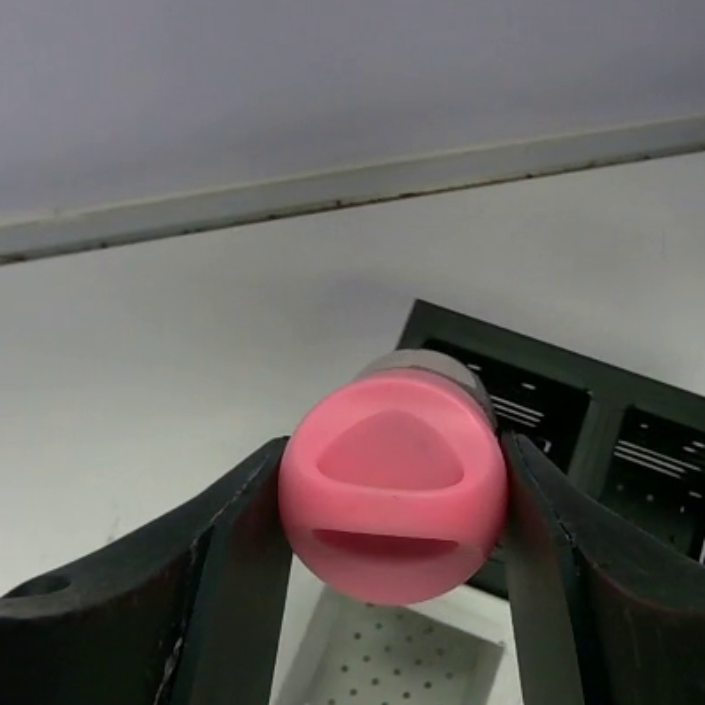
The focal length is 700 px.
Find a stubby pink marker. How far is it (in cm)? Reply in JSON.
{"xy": [394, 495], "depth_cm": 12.6}
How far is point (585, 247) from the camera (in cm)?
46.5
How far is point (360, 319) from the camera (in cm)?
44.9
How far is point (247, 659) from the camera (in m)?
0.101
